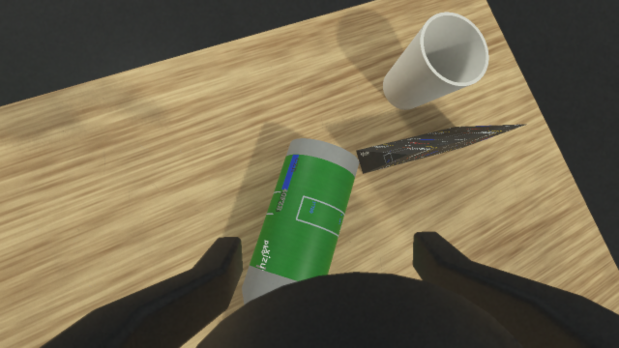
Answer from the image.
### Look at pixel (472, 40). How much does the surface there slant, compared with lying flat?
83°

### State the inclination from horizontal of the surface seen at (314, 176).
17°

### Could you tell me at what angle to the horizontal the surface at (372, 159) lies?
90°

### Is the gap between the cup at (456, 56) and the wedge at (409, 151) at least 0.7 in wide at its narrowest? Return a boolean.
true

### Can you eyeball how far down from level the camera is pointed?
71°

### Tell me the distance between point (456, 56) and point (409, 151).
4.9 in

